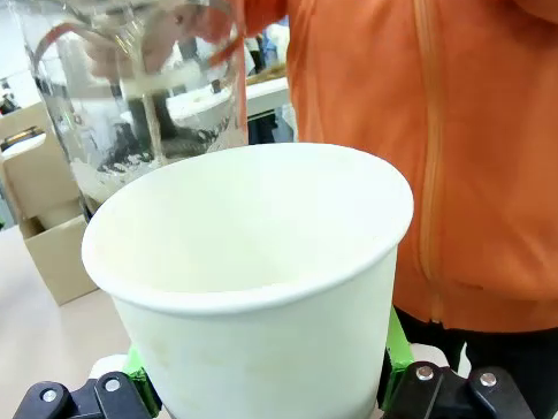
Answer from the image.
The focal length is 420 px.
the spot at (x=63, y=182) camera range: 19 inches
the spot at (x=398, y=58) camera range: 11 inches
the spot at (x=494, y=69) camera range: 9 inches
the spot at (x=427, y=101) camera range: 11 inches
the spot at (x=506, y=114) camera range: 10 inches
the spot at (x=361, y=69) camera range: 12 inches
